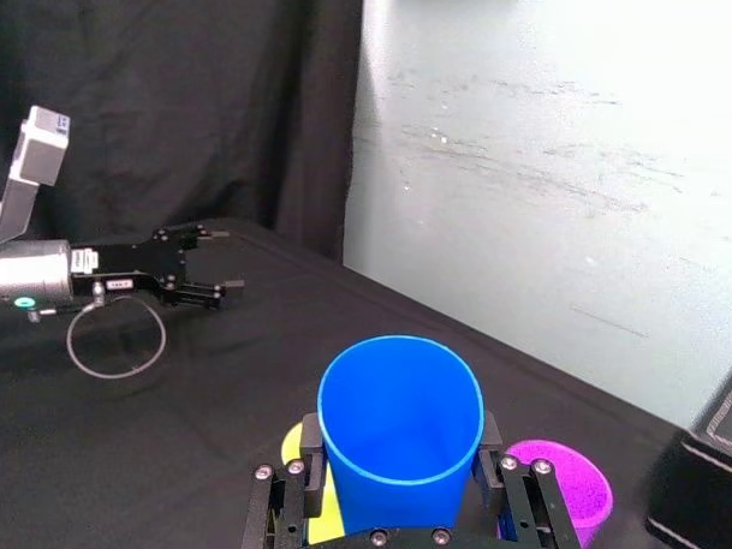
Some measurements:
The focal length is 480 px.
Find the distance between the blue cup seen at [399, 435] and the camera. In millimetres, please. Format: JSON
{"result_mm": 202}
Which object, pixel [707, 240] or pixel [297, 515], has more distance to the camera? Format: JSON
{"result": "pixel [707, 240]"}
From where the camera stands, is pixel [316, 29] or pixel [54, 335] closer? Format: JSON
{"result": "pixel [54, 335]"}
